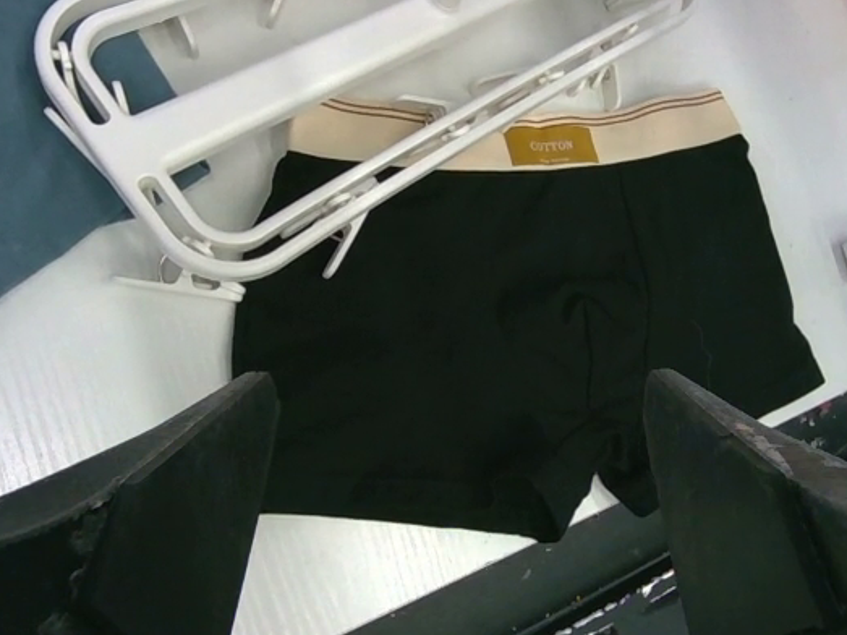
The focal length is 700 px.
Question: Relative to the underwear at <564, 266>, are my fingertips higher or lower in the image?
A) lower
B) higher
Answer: A

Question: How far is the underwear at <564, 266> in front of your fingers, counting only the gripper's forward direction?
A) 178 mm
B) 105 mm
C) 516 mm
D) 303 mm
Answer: A

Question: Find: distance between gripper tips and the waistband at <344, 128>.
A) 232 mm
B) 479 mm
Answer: A

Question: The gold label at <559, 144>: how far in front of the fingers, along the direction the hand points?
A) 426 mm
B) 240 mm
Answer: B

